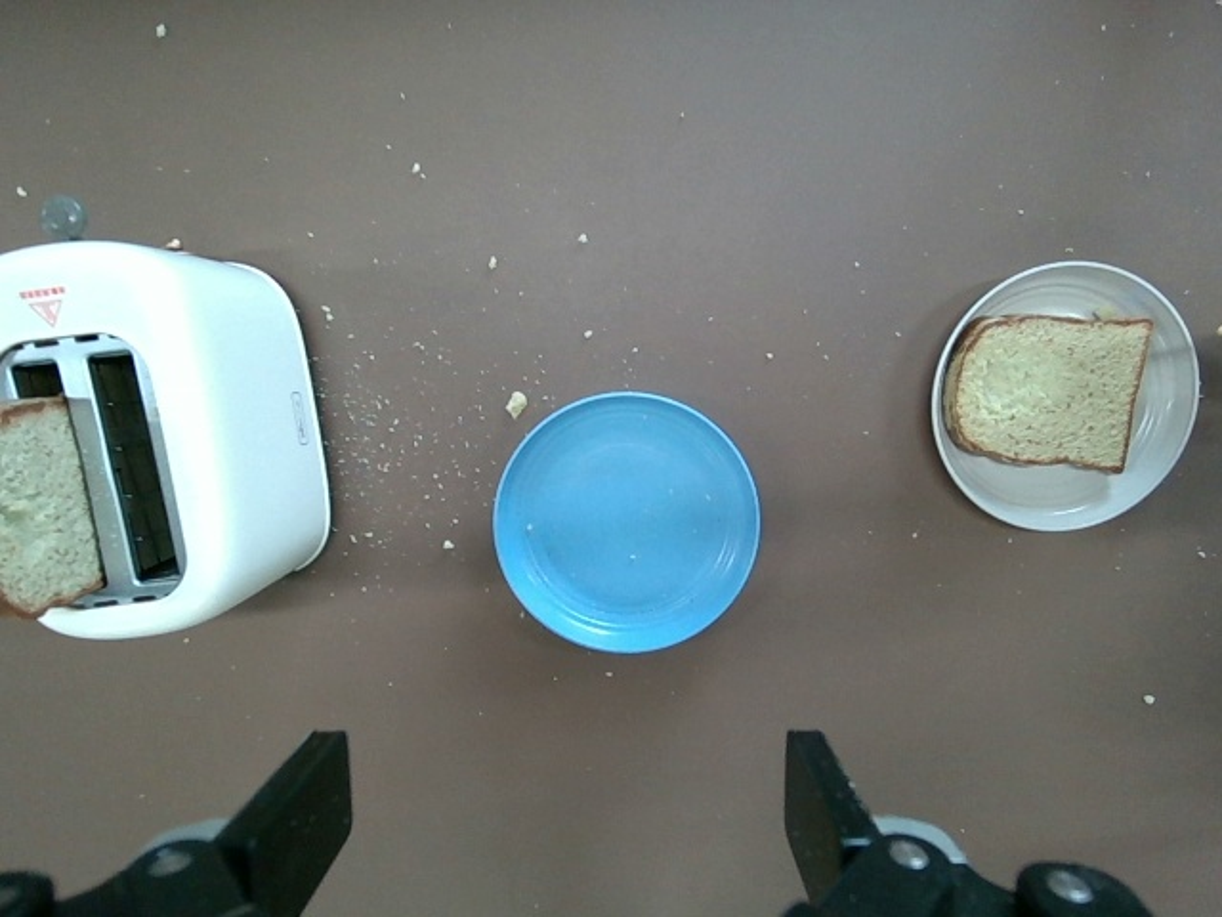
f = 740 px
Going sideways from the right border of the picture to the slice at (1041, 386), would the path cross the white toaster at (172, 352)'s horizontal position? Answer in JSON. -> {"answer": "no"}
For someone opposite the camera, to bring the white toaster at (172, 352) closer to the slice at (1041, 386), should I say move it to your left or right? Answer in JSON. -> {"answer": "left"}
